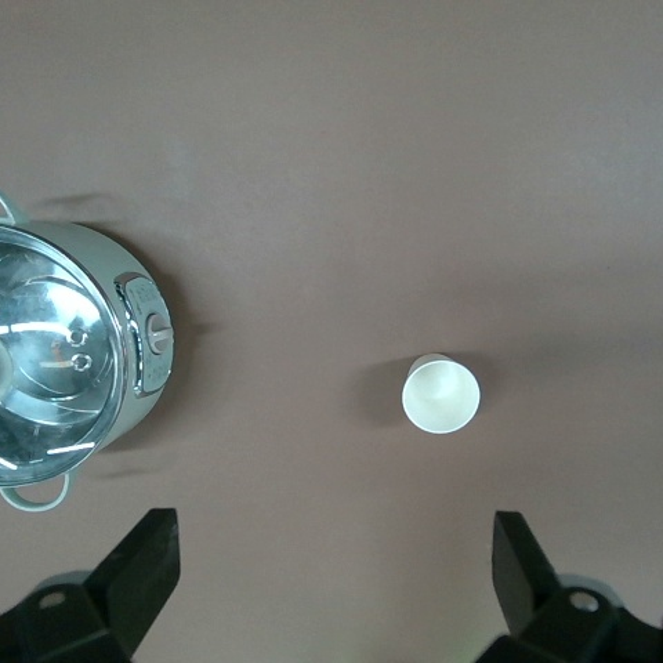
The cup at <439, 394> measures 7.6cm across.
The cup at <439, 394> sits 53.3cm from the camera.
